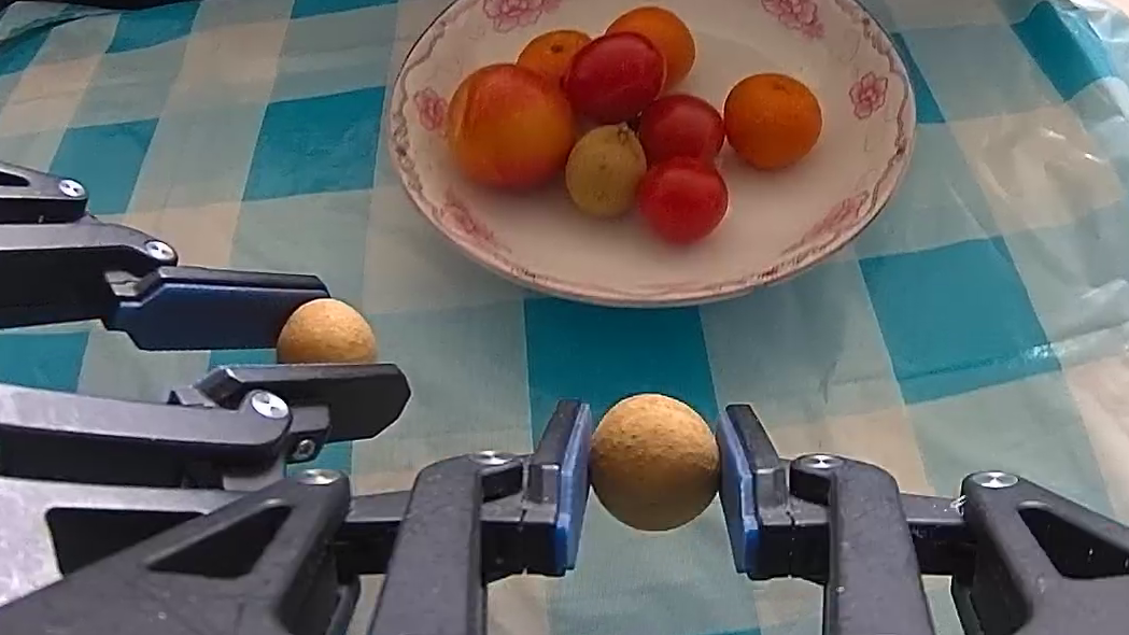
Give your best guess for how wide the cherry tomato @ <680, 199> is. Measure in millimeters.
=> 27 mm
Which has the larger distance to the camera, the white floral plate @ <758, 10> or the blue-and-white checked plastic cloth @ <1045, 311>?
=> The white floral plate
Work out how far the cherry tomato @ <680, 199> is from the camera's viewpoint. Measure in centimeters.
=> 24.7 cm
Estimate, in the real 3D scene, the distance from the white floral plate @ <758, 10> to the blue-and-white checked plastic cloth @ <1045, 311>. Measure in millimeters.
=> 164 mm
